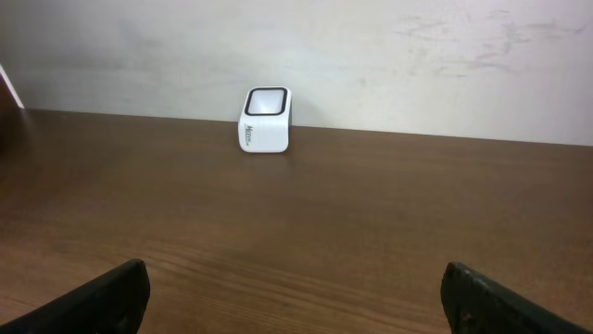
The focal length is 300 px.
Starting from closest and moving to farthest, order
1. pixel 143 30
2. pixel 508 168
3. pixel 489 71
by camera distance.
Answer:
pixel 508 168
pixel 489 71
pixel 143 30

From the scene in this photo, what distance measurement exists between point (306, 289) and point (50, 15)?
2.849 ft

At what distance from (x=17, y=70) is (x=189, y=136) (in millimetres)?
614

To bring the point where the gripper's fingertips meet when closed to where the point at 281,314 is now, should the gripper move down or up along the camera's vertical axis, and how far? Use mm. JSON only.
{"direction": "down", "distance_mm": 99}

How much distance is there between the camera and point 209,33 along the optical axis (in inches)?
24.45

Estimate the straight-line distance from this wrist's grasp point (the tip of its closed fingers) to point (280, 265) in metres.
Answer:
0.238

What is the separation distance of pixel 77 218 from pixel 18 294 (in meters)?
0.122

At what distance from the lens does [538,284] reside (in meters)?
0.285

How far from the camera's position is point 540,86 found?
1.645 feet

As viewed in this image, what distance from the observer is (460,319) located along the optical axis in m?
0.085

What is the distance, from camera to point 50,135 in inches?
27.00

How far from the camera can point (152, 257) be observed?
33.9 centimetres

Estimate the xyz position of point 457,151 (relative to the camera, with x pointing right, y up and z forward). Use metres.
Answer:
(0.288, 0.025, 0.527)

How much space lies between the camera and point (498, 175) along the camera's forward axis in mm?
453

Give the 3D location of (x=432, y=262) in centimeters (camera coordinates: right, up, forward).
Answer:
(14.6, -10.2, 31.6)

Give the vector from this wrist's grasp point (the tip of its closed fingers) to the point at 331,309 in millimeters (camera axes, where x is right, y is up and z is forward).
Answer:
(34, -96, 178)

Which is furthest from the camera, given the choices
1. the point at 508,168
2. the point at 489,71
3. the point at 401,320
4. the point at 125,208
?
the point at 489,71

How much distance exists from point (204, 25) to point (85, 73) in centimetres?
38.4

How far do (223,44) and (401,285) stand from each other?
55.6cm

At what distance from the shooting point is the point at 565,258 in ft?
1.023

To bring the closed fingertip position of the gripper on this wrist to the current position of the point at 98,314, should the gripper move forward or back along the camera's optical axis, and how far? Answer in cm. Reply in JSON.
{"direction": "back", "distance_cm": 2.3}

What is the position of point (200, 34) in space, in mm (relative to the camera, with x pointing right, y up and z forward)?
(-196, 275, 628)

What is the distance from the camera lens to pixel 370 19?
1.725ft

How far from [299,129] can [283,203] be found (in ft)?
0.861

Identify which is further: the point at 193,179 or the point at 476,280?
the point at 193,179

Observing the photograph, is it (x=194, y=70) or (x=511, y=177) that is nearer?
(x=511, y=177)

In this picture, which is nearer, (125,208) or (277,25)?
(125,208)
